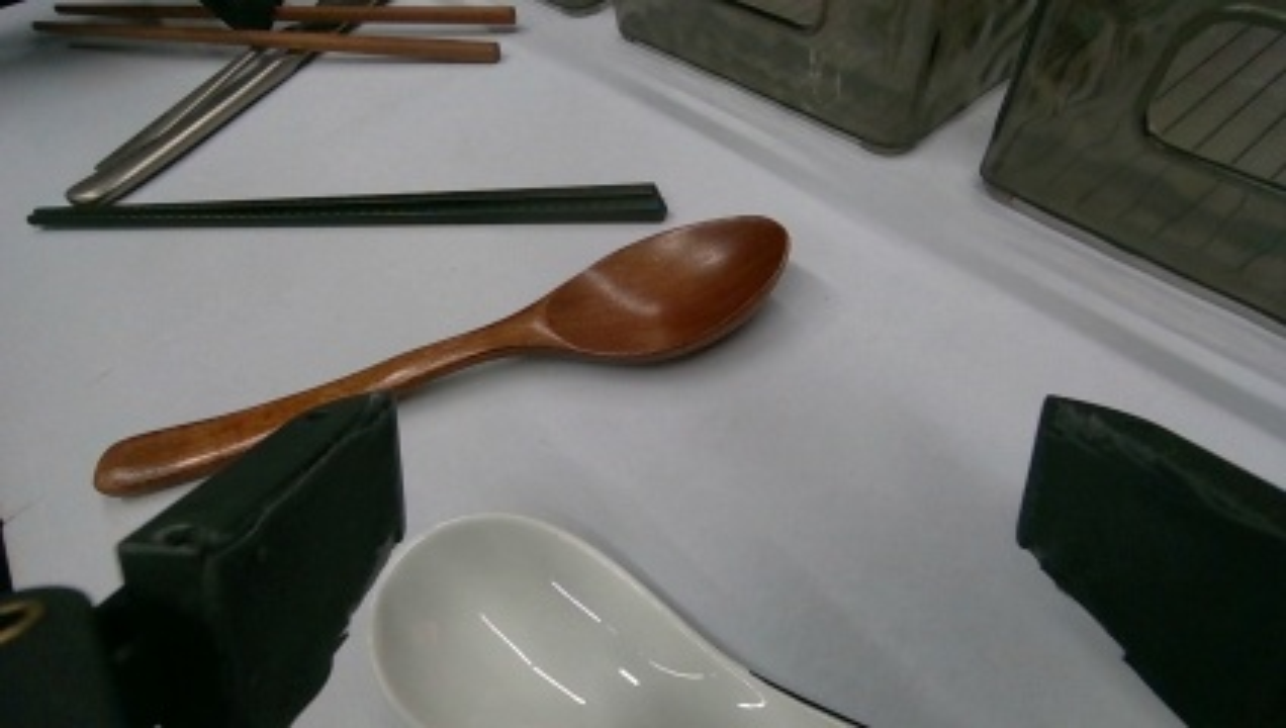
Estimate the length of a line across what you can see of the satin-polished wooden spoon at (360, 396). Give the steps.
Physical span ≈ 18.0 cm
Opposite edges: (95, 485), (785, 255)
Apparent span = √((785 − 95)² + (485 − 255)²) = 727 px
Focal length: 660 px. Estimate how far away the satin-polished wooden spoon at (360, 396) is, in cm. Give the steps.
Depth = focal length × physical span ÷ apparent span = 660 × 18.0 ÷ 727 = 16.3 cm
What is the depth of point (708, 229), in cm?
17.7
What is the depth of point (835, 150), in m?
0.22
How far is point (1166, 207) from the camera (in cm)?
16.2
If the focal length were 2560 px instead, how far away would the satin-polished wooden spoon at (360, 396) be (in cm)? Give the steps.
Depth = focal length × physical span ÷ apparent span = 2560 × 18.0 ÷ 727 = 63.4 cm
